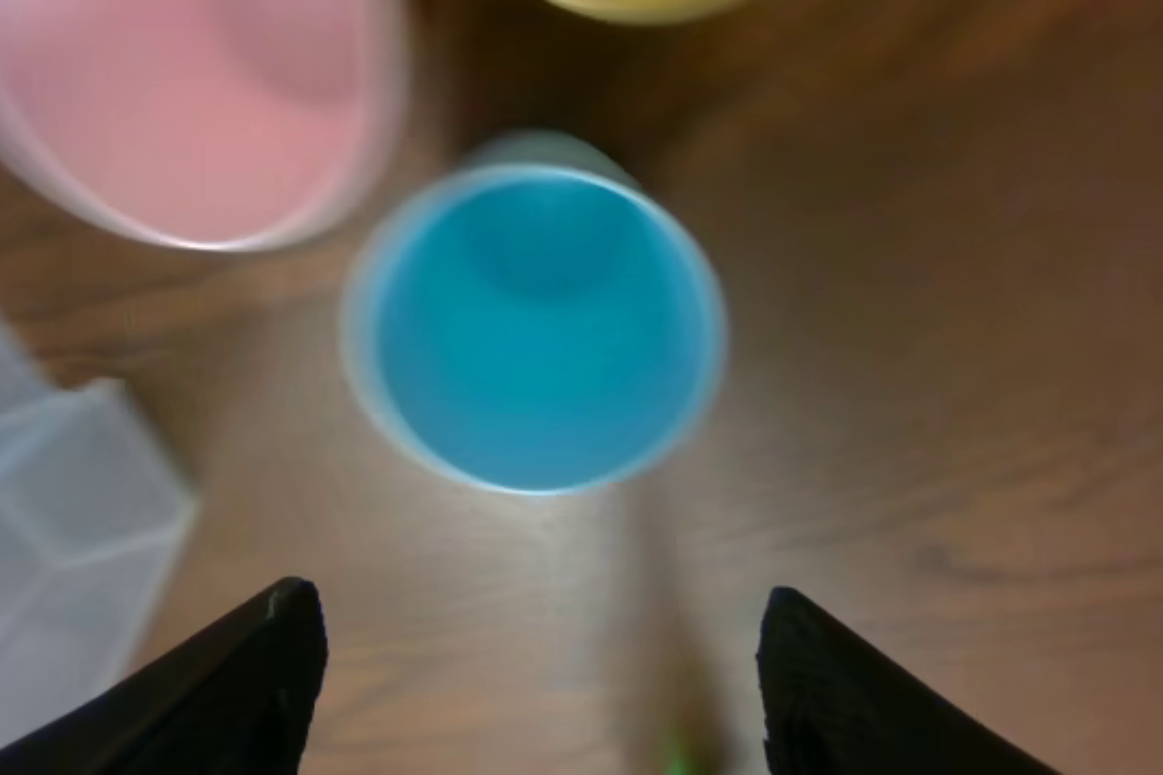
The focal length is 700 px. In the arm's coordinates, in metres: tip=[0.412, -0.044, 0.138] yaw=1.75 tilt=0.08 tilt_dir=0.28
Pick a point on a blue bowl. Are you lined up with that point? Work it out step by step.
Blue bowl: at (535, 311)
Where the gripper would land: (531, 286)
Gap right in the picture ~ 0.001 m
Gap up in the picture ~ -0.006 m
Picture right, in the arm's axes = (cos(yaw), sin(yaw)) = (cos(1.75), sin(1.75)) = (-0.178, 0.984)
Picture up, in the arm's axes = (-sin(yaw), cos(yaw)) = (-0.984, -0.178)
Move = gap right * picture right + gap up * picture up = 0.001 * (-0.178, 0.984) + (-0.006) * (-0.984, -0.178) = (0.006, 0.002) m
Target = tip + move = (0.412, -0.044) + (0.006, 0.002) = (0.418, -0.042) m
Distance to move = sqrt(0.006**2 + 0.002**2) = 0.006 m
Lined up (within 0.02 m)? 0.006 < 0.02, so yes
